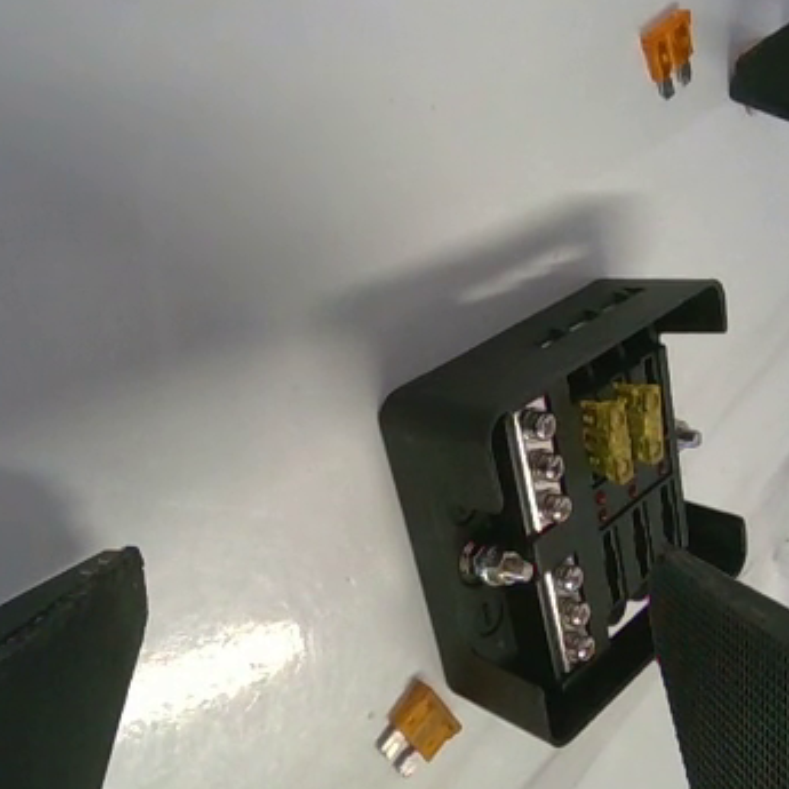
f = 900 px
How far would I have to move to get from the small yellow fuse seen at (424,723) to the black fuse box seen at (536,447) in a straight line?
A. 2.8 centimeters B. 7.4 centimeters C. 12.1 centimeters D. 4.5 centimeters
B
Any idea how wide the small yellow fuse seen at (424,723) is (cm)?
1.8 centimeters.
